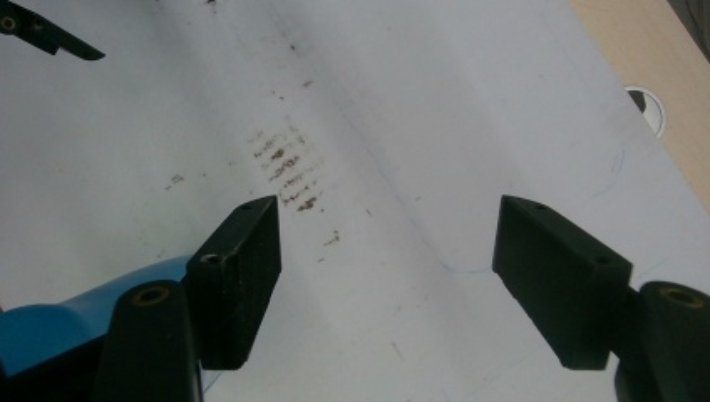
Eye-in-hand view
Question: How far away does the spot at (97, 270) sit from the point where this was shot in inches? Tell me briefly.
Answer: 10.9 inches from the camera.

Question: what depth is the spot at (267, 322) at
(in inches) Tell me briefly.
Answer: The camera is 10.9 inches from the spot at (267, 322).

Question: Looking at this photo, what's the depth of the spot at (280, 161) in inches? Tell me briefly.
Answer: It's about 11.1 inches away.

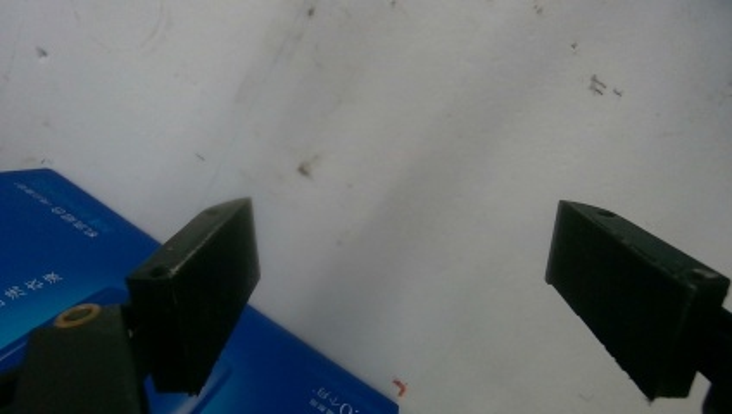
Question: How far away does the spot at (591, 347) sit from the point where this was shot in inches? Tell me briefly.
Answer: 7.8 inches from the camera.

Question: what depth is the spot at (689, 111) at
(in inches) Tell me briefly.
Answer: The camera is 6.6 inches from the spot at (689, 111).

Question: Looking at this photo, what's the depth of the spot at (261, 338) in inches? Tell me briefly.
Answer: It's about 7.9 inches away.

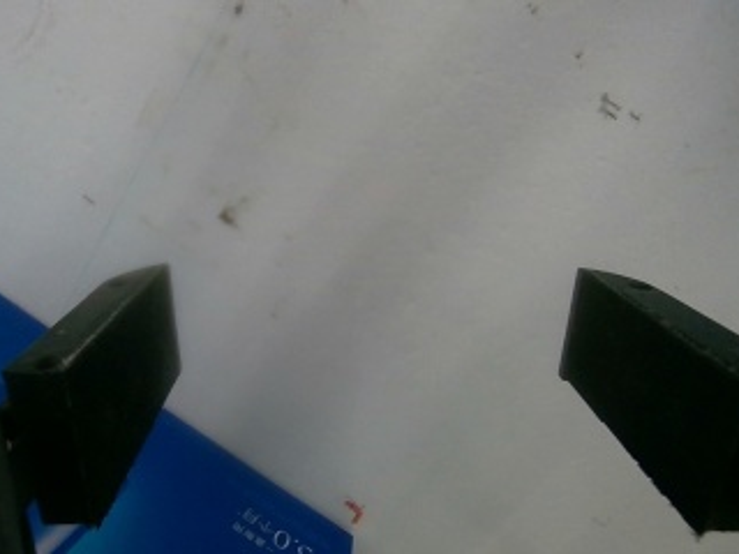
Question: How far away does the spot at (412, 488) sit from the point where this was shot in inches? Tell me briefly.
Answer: 8.4 inches from the camera.

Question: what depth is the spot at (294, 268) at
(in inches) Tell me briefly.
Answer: The camera is 7.7 inches from the spot at (294, 268).

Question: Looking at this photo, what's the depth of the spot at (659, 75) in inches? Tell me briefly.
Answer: It's about 7.2 inches away.

